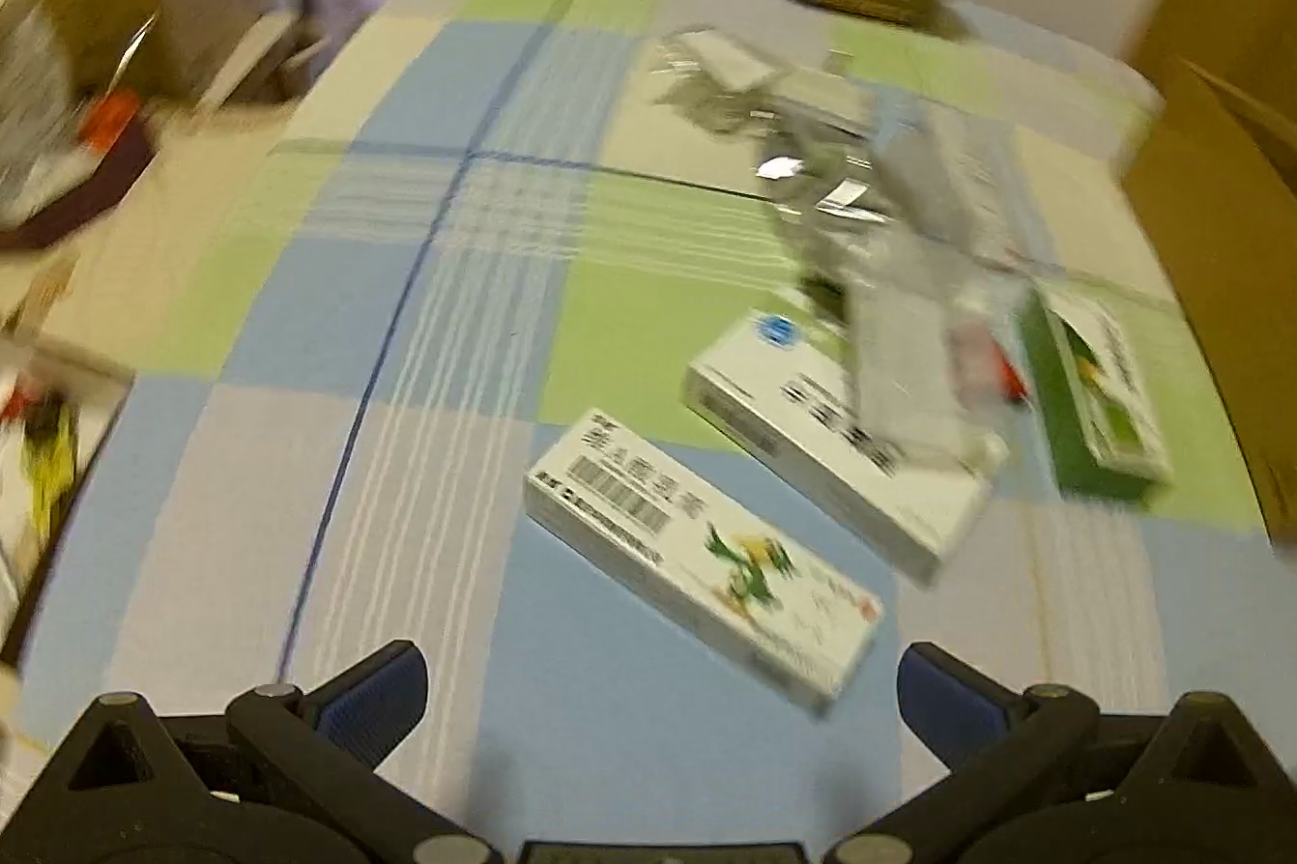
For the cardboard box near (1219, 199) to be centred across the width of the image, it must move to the left.
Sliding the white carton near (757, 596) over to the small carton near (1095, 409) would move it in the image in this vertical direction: up.
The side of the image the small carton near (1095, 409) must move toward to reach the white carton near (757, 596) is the left.
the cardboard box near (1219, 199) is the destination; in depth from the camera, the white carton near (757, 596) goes farther
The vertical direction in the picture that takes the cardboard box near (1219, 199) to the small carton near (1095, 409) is down.
